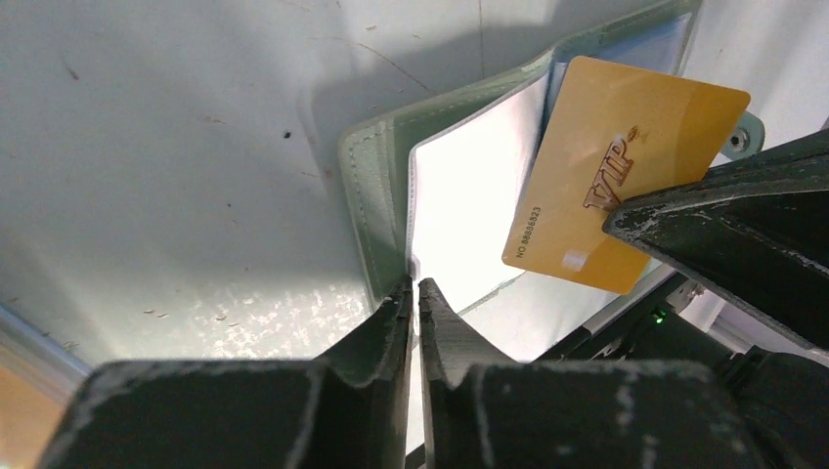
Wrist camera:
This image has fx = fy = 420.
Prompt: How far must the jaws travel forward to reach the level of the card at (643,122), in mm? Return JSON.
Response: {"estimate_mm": 33}

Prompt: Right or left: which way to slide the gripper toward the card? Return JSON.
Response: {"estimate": "right"}

